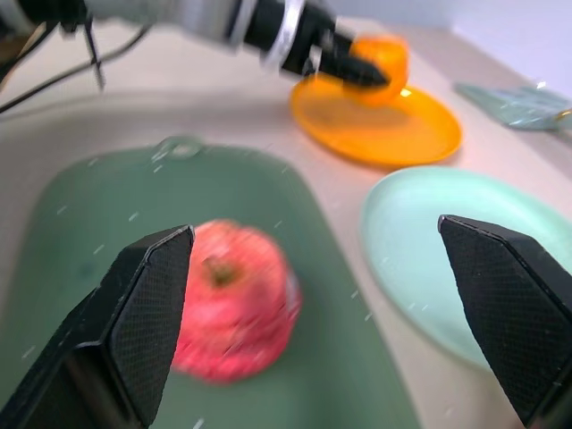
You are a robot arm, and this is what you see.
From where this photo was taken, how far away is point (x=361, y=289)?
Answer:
It's about 0.245 m away.
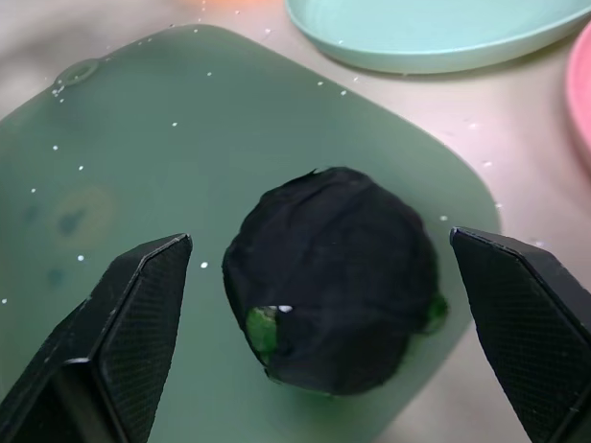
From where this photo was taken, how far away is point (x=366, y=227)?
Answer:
It's about 0.100 m away.
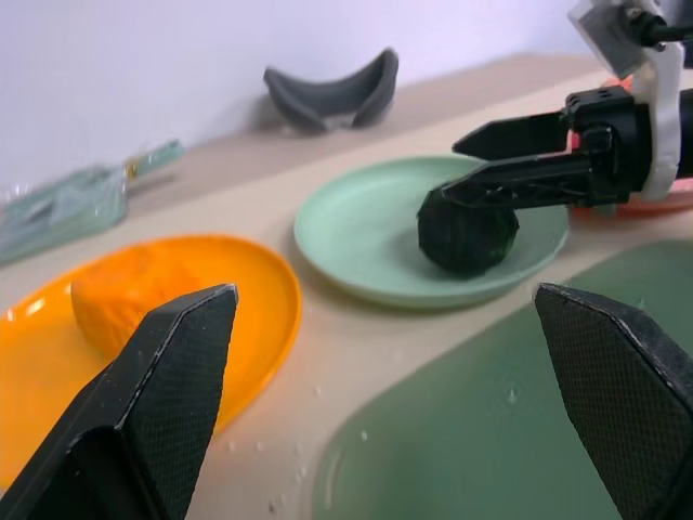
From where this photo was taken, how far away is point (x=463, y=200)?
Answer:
It's about 0.243 m away.
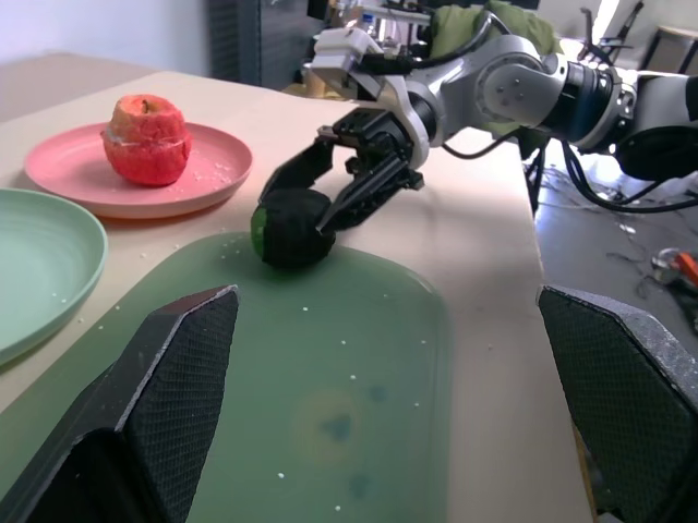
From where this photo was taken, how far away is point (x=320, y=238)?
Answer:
It's about 0.297 m away.
